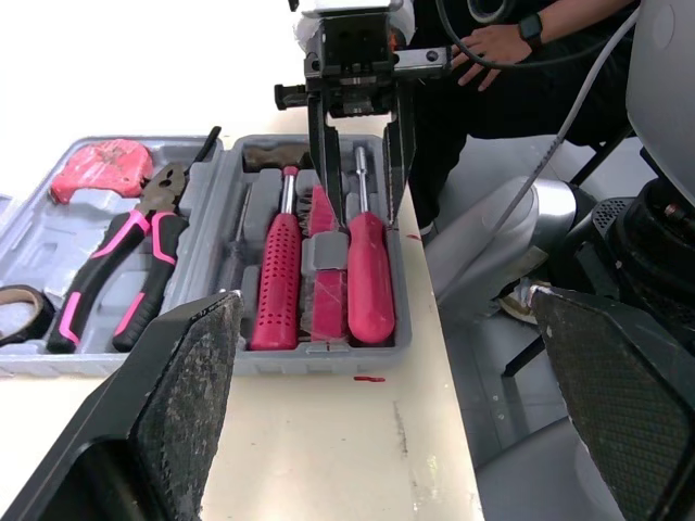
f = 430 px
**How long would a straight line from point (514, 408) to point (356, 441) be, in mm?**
799 millimeters

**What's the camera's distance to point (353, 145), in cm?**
32.8 centimeters

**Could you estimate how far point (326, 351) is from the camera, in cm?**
20.9 centimeters

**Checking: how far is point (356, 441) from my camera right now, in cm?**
19.7 centimeters

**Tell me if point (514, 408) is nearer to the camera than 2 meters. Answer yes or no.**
yes

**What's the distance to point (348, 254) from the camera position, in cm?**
25.1 centimeters

